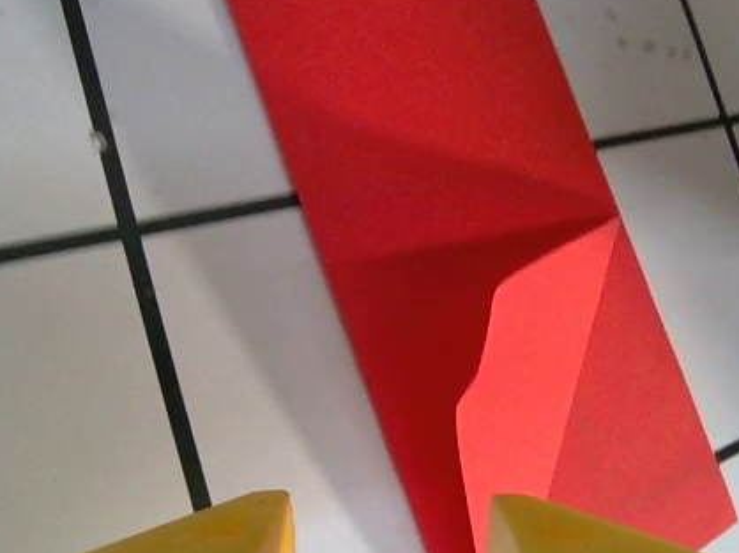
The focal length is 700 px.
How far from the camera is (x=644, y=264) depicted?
20.9 centimetres

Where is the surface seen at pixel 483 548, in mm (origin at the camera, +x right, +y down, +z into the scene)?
(28, 66, 169)

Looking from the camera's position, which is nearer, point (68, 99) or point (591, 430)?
point (68, 99)

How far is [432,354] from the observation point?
0.17 metres

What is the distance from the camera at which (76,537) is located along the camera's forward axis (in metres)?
0.14

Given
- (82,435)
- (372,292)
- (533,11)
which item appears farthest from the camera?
(533,11)

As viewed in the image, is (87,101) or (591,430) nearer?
(87,101)

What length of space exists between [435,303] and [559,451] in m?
0.05

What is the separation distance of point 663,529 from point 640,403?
1.37 inches

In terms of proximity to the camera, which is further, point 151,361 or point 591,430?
point 591,430

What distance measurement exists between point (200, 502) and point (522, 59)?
15.0cm

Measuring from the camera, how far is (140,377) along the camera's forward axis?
0.480 ft

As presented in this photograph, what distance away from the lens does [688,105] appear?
0.759 feet

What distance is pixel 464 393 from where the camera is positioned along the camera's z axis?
17.6 centimetres

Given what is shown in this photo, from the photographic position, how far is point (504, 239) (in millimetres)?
190

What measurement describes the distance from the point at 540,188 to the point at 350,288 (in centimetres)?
6.7

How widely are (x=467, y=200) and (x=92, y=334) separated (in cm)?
9.9

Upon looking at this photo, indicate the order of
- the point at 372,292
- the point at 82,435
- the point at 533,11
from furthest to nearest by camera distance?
the point at 533,11
the point at 372,292
the point at 82,435

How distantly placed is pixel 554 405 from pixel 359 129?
0.09m

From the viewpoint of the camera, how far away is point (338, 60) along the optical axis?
0.18 metres

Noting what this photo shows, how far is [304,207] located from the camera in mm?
168

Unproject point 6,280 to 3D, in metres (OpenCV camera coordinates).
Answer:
(-0.073, 0.001, 0.140)

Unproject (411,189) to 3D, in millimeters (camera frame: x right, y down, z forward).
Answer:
(11, -22, 181)
